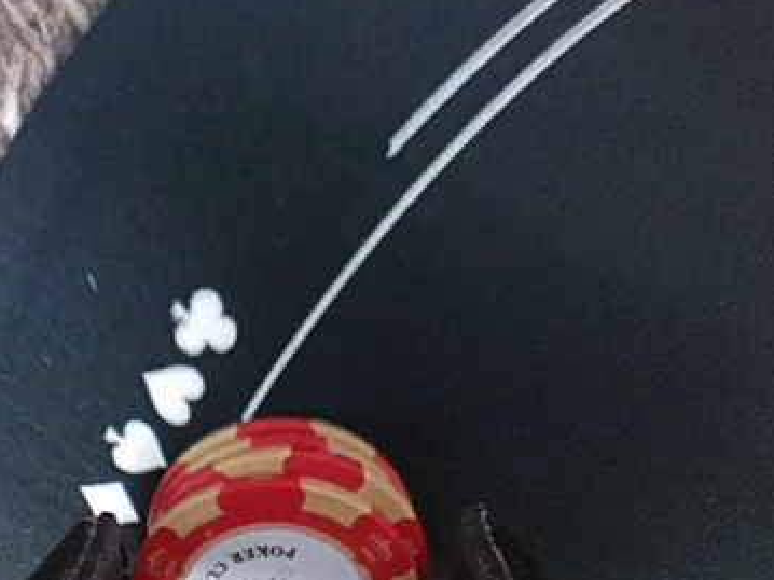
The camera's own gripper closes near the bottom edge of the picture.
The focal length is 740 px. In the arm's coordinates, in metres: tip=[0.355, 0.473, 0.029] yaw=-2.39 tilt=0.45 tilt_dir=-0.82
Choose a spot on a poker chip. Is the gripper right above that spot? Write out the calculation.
Poker chip: at (285, 559)
Spot straight below the gripper: (289, 557)
Offset right in the image ≈ -0.001 m
Offset up in the image ≈ 0.002 m
Image right, in the arm's axes = (cos(yaw), sin(yaw)) = (cos(-2.39), sin(-2.39)) = (-0.731, -0.683)
Image up, in the arm's axes = (-sin(yaw), cos(yaw)) = (0.683, -0.731)
Move = offset right * image right + offset up * image up = -0.001 * (-0.731, -0.683) + 0.002 * (0.683, -0.731) = (0.002, -0.001) m
Target = tip + move = (0.355, 0.473) + (0.002, -0.001) = (0.357, 0.472) m
Distance to move = sqrt(0.002^2 + (-0.001)^2) = 0.002 m
Lined up (within 0.02 m)? 0.002 < 0.02, so yes
